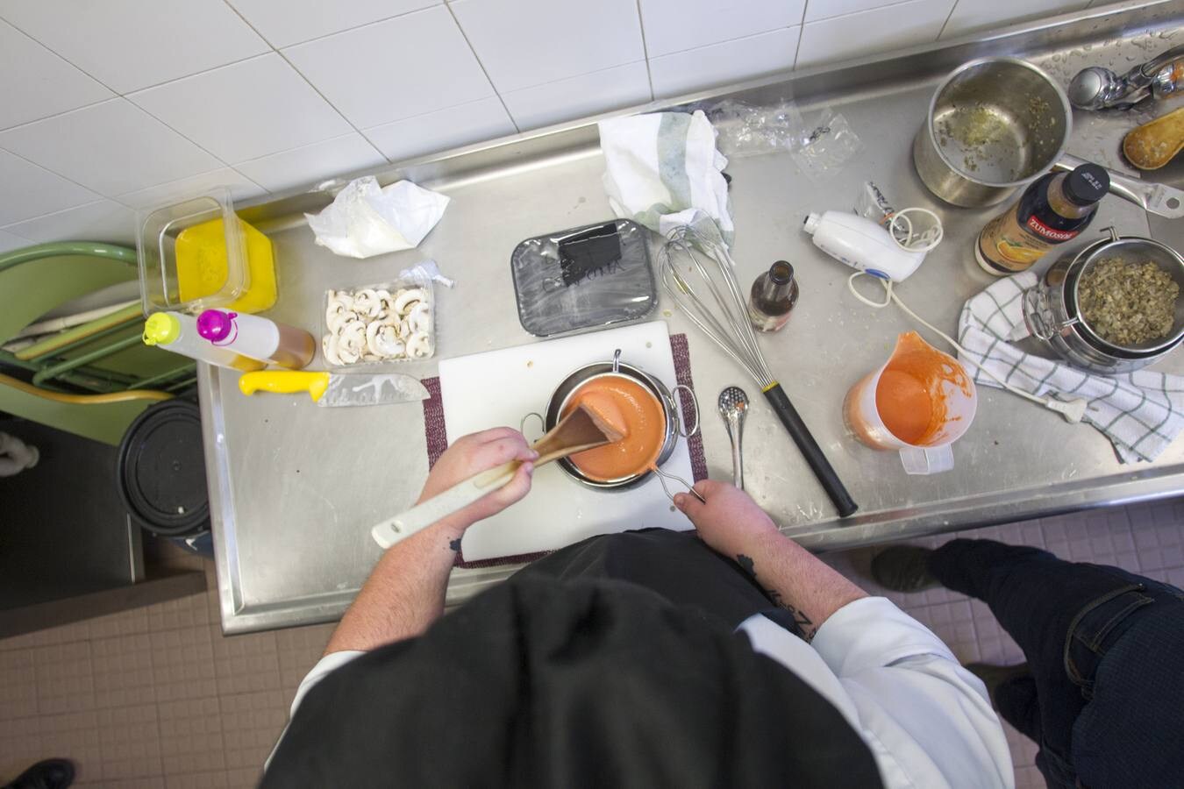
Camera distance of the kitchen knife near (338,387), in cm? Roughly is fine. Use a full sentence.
The camera is separated from the kitchen knife near (338,387) by 95 centimetres.
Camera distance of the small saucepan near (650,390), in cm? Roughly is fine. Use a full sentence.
The camera is separated from the small saucepan near (650,390) by 84 centimetres.
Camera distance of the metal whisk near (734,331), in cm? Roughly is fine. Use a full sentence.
The camera is separated from the metal whisk near (734,331) by 89 centimetres.
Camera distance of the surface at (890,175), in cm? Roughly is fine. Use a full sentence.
The camera is separated from the surface at (890,175) by 90 centimetres.
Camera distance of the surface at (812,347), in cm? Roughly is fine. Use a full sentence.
The camera is separated from the surface at (812,347) by 88 centimetres.
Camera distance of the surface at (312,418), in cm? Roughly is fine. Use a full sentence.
The camera is separated from the surface at (312,418) by 97 centimetres.
